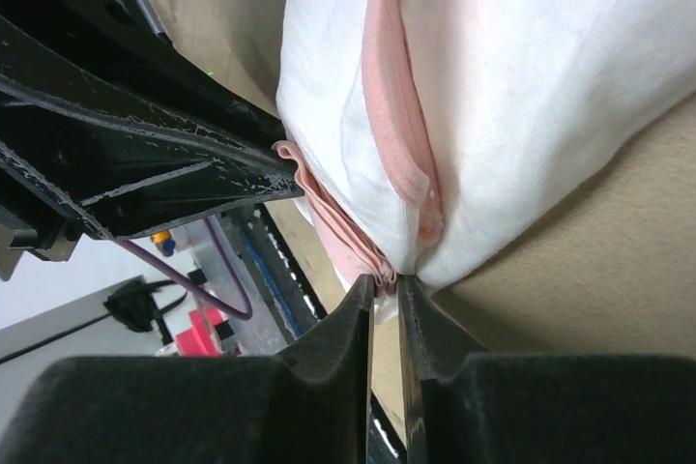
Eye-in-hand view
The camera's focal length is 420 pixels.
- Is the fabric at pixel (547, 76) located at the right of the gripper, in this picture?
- yes
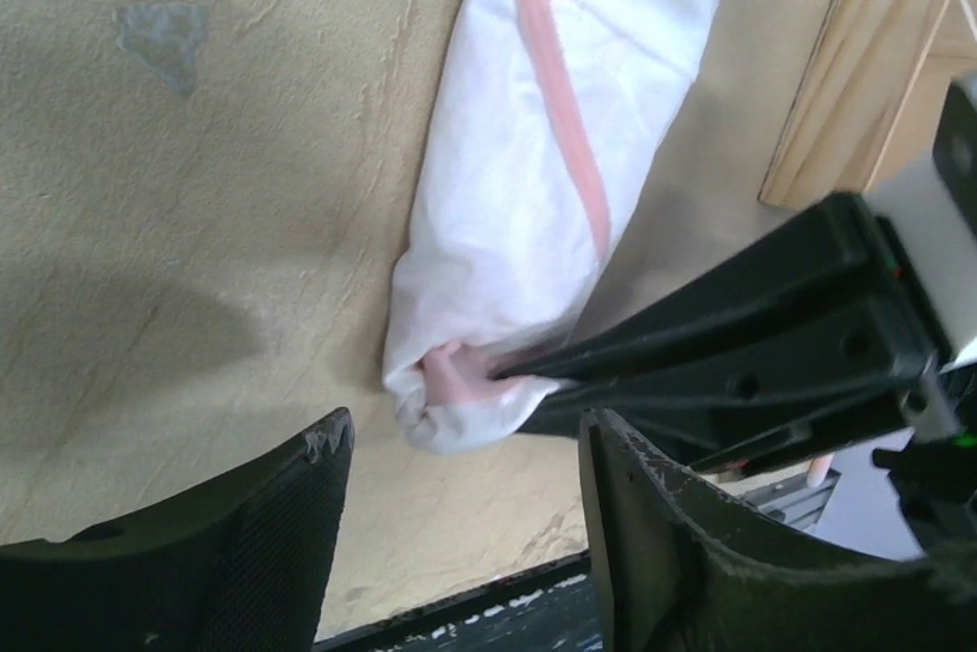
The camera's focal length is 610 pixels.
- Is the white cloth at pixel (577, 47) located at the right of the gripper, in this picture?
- yes
